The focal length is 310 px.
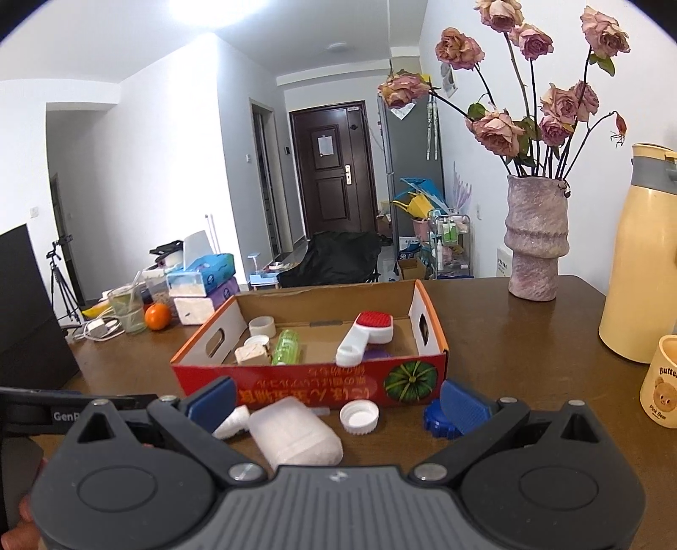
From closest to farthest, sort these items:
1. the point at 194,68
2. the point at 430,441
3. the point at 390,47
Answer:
the point at 430,441, the point at 194,68, the point at 390,47

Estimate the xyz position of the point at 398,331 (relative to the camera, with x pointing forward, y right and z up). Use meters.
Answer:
(0.503, 0.095, -0.042)

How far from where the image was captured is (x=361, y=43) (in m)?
2.879

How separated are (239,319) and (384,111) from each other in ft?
9.435

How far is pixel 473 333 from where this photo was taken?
0.469 m

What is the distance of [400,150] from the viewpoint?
9.087 feet

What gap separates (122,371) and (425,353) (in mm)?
524

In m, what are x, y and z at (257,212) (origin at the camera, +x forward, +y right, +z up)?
(3.375, -0.931, 1.060)

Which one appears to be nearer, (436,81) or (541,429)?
(541,429)

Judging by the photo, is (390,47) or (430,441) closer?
(430,441)

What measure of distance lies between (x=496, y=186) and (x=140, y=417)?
5.612 ft

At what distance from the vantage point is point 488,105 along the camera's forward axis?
4.100 feet

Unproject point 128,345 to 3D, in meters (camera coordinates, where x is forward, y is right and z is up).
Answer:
(0.572, -0.461, -0.086)

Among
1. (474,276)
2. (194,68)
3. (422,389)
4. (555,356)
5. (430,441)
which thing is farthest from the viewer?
(194,68)

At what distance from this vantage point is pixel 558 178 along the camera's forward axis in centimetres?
42.8

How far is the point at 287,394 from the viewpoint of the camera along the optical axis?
0.346m

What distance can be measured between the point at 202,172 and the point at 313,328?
274.6 centimetres

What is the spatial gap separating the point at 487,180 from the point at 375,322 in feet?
5.006

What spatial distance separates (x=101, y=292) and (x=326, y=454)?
450.6 cm

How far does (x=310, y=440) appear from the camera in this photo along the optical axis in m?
0.262

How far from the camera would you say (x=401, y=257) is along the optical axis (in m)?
2.881

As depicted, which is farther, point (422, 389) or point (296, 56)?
point (296, 56)

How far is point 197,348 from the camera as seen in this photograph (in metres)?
0.410
